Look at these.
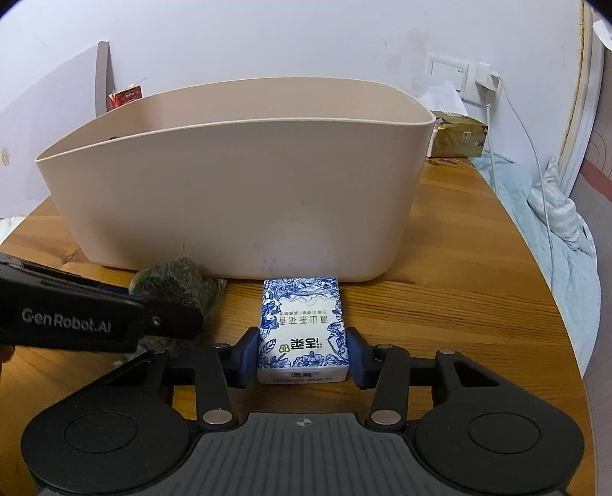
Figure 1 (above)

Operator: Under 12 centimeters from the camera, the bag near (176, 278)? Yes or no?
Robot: No.
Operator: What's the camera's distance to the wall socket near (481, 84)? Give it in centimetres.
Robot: 39.0 centimeters.
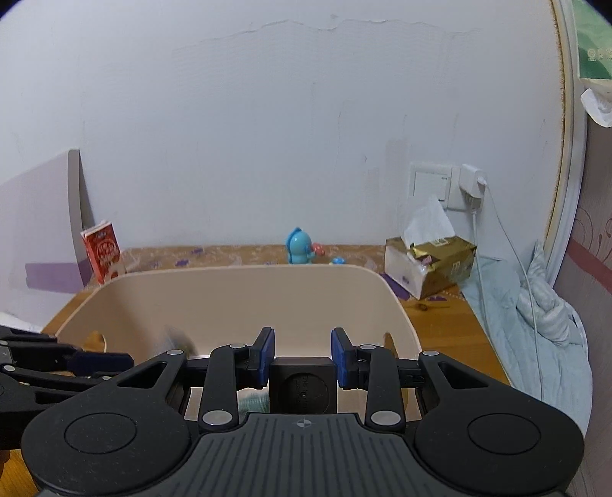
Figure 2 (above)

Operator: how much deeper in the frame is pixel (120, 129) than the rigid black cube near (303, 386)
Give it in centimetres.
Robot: 38.6 centimeters.
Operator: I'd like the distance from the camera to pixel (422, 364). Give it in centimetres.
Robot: 8.5 centimeters.
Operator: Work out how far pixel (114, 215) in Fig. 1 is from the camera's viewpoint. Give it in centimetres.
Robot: 15.3 centimeters.
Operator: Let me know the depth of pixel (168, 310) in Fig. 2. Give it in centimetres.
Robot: 29.4 centimeters.
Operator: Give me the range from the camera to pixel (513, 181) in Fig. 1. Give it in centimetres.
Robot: 44.5 centimeters.
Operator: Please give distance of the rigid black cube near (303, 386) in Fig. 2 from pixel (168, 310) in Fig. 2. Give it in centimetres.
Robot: 24.3 centimeters.
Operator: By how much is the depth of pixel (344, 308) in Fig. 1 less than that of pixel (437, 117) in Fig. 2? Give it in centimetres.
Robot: 25.4 centimeters.
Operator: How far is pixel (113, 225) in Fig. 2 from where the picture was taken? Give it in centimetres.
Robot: 61.8 centimeters.
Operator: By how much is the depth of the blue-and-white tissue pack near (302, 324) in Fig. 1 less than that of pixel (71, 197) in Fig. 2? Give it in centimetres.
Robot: 38.4 centimeters.
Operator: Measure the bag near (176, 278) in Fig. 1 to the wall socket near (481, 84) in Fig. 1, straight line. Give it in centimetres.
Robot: 60.4 centimeters.
